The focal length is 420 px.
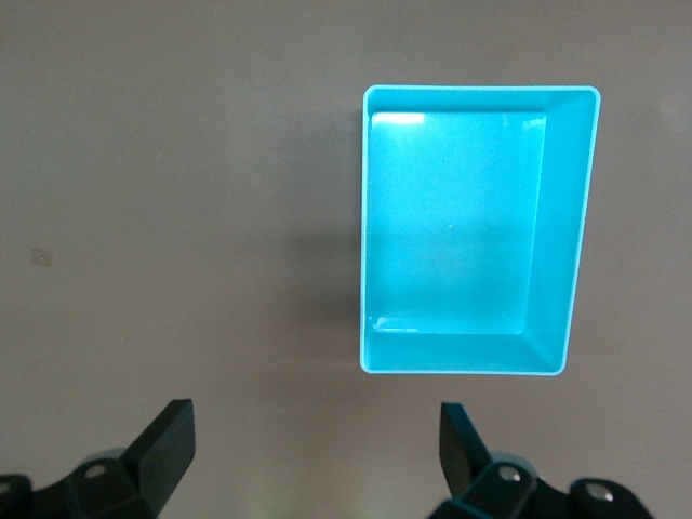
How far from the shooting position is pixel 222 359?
60.4 cm

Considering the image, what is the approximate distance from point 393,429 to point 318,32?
1.805 feet

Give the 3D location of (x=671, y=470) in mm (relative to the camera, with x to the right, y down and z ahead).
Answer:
(485, 315, 623)

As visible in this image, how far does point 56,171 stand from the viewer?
0.550 metres

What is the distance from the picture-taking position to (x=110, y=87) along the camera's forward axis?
524mm

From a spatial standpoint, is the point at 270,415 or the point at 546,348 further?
the point at 270,415

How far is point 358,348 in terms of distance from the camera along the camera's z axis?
59.4 centimetres

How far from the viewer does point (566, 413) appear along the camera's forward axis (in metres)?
0.607

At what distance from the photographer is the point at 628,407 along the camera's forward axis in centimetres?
60.2

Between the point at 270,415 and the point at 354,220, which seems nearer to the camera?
the point at 354,220

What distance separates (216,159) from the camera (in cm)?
54.0

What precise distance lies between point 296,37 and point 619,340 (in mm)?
588

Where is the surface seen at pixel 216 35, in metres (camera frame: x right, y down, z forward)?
(-0.161, -0.276, 0.507)

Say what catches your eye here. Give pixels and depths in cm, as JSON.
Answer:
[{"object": "blue box", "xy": [563, 216], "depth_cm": 47.2}]

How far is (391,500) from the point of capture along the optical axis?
650 mm

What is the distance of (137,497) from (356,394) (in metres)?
0.537

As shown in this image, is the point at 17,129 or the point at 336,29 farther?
the point at 17,129

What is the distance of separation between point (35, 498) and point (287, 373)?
51.4 cm
